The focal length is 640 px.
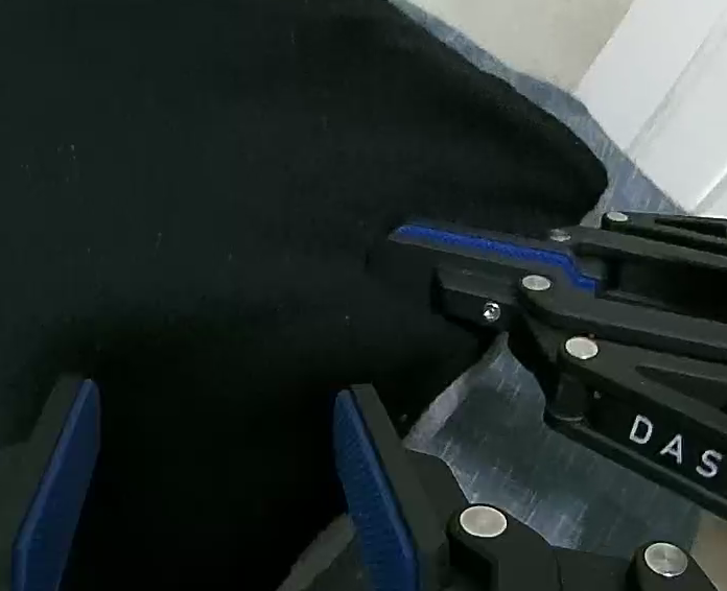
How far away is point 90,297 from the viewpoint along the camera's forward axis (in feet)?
0.41

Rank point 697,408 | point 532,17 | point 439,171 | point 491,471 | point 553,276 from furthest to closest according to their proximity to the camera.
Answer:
point 532,17
point 491,471
point 439,171
point 553,276
point 697,408

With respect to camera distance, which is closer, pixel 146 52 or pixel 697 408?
pixel 697 408

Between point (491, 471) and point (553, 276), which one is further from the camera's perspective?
point (491, 471)

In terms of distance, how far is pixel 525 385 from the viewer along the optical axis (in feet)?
0.91

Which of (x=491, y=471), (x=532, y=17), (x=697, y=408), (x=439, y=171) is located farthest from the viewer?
(x=532, y=17)

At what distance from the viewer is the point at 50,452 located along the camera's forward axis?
85 millimetres

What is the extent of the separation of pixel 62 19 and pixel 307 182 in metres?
0.09

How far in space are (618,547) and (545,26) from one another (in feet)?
1.01

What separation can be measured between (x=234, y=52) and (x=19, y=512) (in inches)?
5.70

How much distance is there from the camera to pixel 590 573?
0.253 feet

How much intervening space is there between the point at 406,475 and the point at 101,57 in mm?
143

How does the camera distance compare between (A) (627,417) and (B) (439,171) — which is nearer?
(A) (627,417)

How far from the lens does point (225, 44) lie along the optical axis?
17.7 cm

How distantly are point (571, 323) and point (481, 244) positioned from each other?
3.7 centimetres

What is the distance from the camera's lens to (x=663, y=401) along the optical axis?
0.11 m

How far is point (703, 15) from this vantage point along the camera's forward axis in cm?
34.7

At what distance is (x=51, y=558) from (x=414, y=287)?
0.11 m

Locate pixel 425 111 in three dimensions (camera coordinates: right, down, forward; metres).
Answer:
(0.020, -0.055, 0.191)

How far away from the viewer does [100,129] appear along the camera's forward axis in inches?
5.94

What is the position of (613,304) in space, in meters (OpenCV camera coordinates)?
(0.056, 0.003, 0.135)

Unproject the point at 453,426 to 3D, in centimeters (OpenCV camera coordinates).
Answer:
(3.7, 5.2, 25.6)

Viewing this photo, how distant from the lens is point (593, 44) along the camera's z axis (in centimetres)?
39.0
